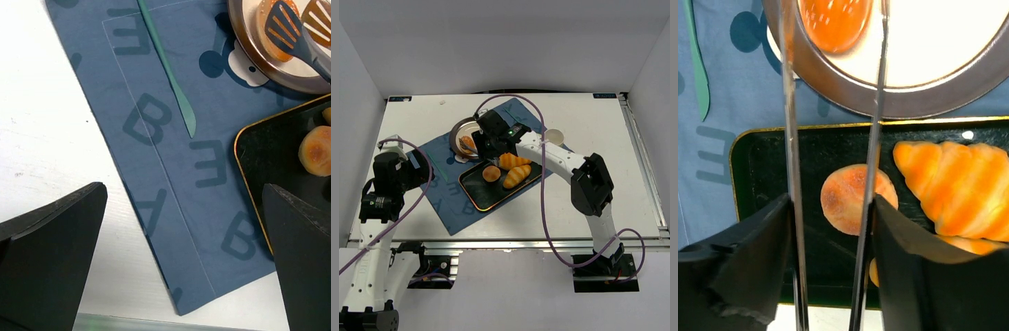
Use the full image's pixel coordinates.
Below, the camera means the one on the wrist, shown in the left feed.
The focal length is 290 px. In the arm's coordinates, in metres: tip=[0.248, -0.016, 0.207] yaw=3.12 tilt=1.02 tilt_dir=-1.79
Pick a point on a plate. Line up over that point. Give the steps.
Plate: pixel (238, 34)
Where the gripper would land: (139, 188)
Error right in the image ≈ 0.113 m
Error up in the image ≈ 0.187 m
Image right, in the arm's axes = (cos(yaw), sin(yaw)) = (cos(3.12), sin(3.12)) = (-1.000, 0.022)
Image up, in the arm's axes = (-sin(yaw), cos(yaw)) = (-0.022, -1.000)
Move = error right * image right + error up * image up = 0.113 * (-1.000, 0.022) + 0.187 * (-0.022, -1.000) = (-0.117, -0.185) m
New position = tip + move = (0.248, -0.016) + (-0.117, -0.185) = (0.131, -0.201) m
Distance to move = sqrt((-0.117)^2 + (-0.185)^2) = 0.219 m
Lined up before the move (within 0.02 m)? 0.219 >= 0.02, so no
